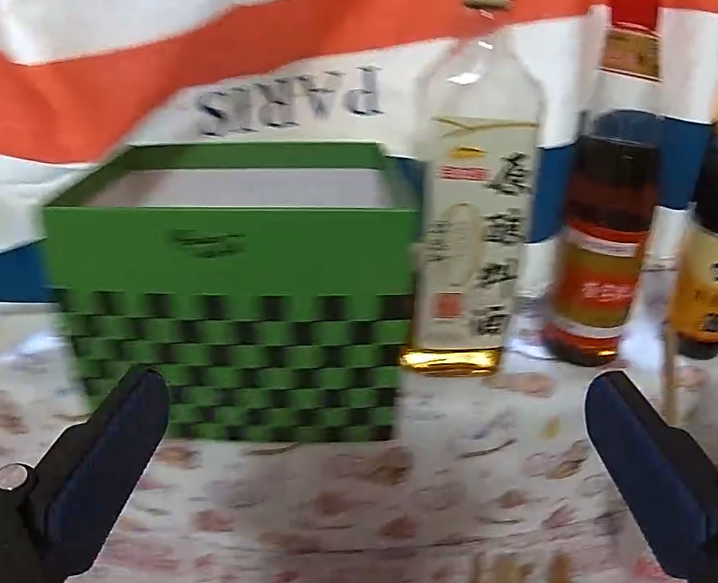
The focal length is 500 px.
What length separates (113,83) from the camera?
233 millimetres

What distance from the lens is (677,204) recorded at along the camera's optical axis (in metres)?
0.296

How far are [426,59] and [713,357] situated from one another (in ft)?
1.019

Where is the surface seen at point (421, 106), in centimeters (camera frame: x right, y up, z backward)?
(3.3, 9.7, -24.6)

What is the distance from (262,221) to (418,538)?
0.273 m

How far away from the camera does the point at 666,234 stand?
309 millimetres

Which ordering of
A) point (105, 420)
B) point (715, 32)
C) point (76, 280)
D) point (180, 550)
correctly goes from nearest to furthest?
point (105, 420) → point (76, 280) → point (715, 32) → point (180, 550)

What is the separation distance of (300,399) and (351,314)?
2.16 inches

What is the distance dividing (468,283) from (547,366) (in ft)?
0.311

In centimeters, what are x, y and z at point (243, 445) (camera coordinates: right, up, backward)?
(-6.8, -9.3, -28.0)

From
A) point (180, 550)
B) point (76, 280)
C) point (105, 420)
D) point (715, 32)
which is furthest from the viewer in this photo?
point (180, 550)

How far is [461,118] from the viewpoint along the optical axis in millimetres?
234

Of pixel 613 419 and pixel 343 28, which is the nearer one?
pixel 613 419

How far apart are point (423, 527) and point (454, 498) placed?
0.122ft

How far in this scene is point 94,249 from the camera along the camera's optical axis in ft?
0.643

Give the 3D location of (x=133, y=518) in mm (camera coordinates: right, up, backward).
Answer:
(-165, -172, -311)

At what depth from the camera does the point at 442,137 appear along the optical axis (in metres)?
0.240

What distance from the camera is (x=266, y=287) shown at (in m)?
0.209

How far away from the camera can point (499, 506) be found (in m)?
0.331

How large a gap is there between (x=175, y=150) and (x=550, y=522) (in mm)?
397

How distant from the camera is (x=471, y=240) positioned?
0.264 metres

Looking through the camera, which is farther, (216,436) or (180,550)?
(180,550)
